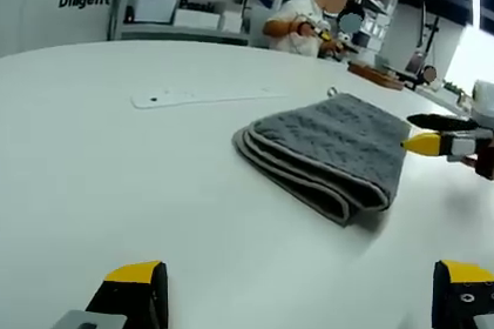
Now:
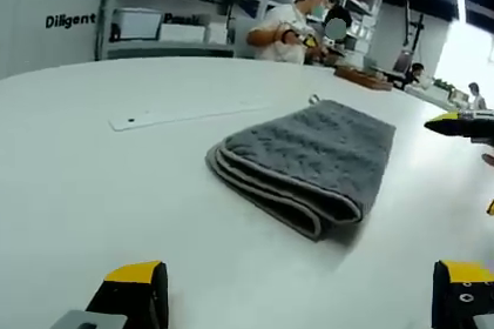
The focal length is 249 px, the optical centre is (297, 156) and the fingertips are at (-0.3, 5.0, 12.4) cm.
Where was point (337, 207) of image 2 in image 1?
[365, 194]
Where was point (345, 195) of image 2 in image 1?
[374, 183]
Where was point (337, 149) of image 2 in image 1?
[359, 141]
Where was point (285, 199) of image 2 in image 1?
[316, 184]
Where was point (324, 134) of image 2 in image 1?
[347, 126]
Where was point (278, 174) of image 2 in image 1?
[310, 159]
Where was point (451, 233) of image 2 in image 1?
[463, 230]
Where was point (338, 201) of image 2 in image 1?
[367, 188]
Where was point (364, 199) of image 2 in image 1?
[390, 188]
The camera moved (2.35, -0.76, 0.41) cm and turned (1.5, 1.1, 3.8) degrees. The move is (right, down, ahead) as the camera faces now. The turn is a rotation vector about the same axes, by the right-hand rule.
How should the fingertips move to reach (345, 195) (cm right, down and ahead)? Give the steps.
In image 1: (374, 183)
Lens distortion: too large to triangulate
Estimated depth ≈ 19.5 cm
Right of the camera ≈ 3.9 cm
Down from the camera ≈ 3.2 cm
From the fingertips = (right, down, depth) − fingertips = (3.9, 3.2, 19.5) − (-0.3, 5.0, 12.4) = (4.2, -1.8, 7.1) cm
Between the fingers? no
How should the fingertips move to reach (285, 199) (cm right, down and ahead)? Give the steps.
In image 1: (316, 184)
Lens distortion: small
Corrected for the turn = (316, 184) rotated by (-1.5, -1.1, -3.8) degrees = (313, 189)
Disparity in x = 313 − 285 = 28 px
Pixels from centre = 313 − 297 = 16 px
Depth = (focal length × move right − pixels from centre × move ahead) / disparity = (249 × 2.35 − 16 × 0.41) / 28 = (585.15 − 6.56) / 28 = 578.59 / 28 = 20.7 cm
Right of the camera = (x − centre x) × depth / focal length = (285 − 297) × 20.7 / 249 = -1.0 cm
Down from the camera = (y − centre y) × depth / focal length = (199 − 156) × 20.7 / 249 = 3.6 cm
From the fingertips = (right, down, depth) − fingertips = (-1.0, 3.6, 20.7) − (-0.3, 5.0, 12.4) = (-0.7, -1.4, 8.3) cm
Between the fingers? no
